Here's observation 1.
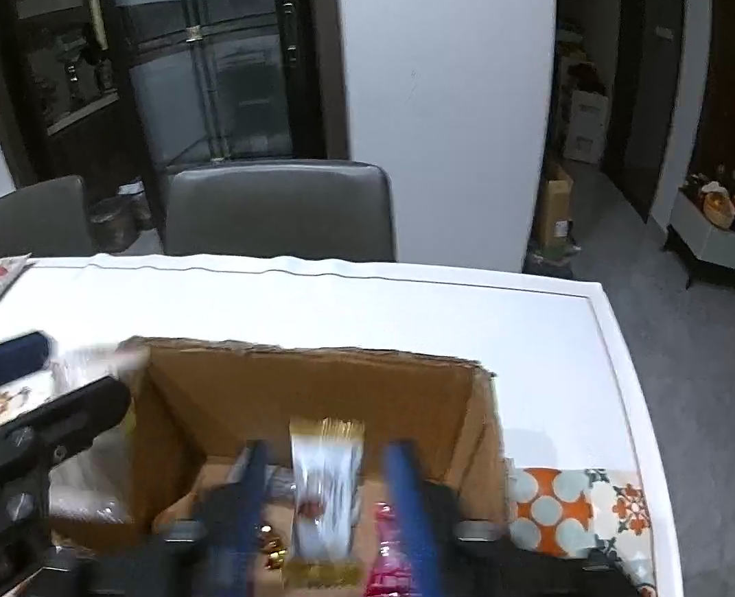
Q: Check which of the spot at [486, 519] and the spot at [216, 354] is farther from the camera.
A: The spot at [216, 354]
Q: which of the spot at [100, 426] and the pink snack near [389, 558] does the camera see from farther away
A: The pink snack near [389, 558]
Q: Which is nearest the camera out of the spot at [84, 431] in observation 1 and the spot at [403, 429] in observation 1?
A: The spot at [84, 431] in observation 1
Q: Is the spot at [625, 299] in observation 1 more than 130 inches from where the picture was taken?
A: No
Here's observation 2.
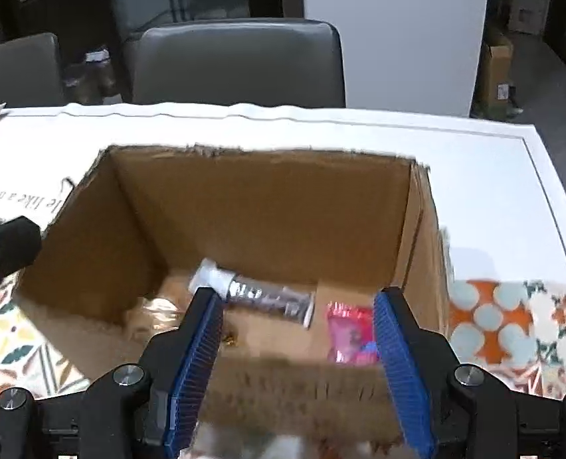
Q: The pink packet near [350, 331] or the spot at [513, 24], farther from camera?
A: The spot at [513, 24]
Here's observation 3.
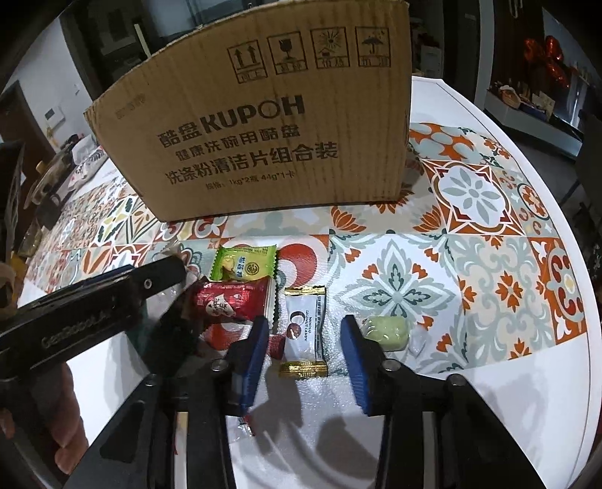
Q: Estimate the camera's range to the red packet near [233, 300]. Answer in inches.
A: 5.3 inches
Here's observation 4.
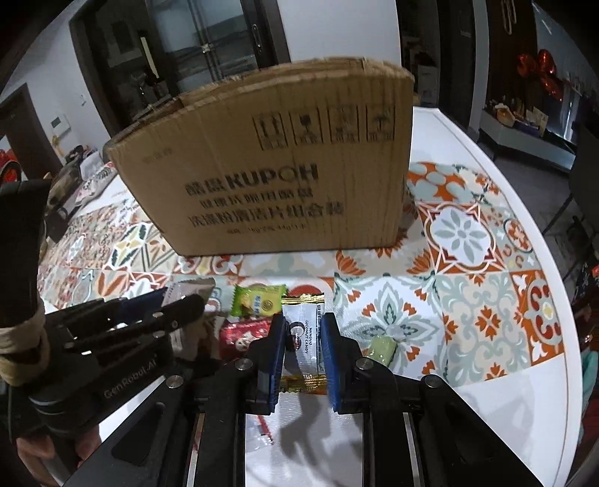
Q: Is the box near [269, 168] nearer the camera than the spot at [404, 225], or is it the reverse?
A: The box near [269, 168]
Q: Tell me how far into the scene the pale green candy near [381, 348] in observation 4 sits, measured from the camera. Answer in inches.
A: 6.0 inches
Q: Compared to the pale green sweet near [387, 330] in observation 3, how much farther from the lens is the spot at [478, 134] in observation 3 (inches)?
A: 4.0 inches
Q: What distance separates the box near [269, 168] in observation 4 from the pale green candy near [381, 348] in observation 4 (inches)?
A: 5.8 inches
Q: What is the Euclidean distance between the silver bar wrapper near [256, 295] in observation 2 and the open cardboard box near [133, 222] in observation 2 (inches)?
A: 4.9 inches
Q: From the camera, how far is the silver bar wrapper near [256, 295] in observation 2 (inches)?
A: 13.6 inches
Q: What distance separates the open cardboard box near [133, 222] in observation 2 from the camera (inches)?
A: 13.4 inches
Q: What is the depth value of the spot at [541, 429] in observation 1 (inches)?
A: 14.6 inches
